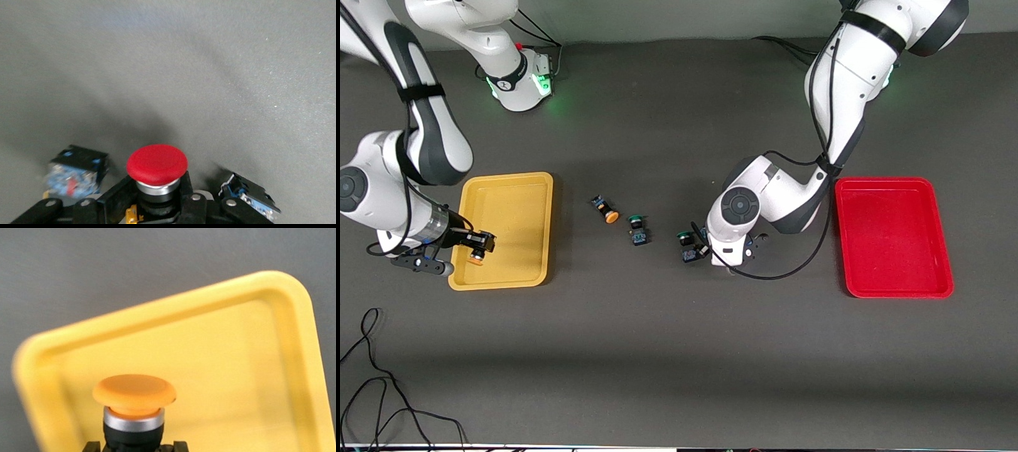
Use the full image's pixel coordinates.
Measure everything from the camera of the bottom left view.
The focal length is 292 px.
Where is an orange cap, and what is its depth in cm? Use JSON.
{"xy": [133, 392], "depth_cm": 14.5}
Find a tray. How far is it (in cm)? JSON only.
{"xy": [238, 373], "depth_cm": 28.3}
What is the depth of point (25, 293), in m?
0.28
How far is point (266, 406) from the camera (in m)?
0.29
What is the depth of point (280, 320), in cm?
26.5
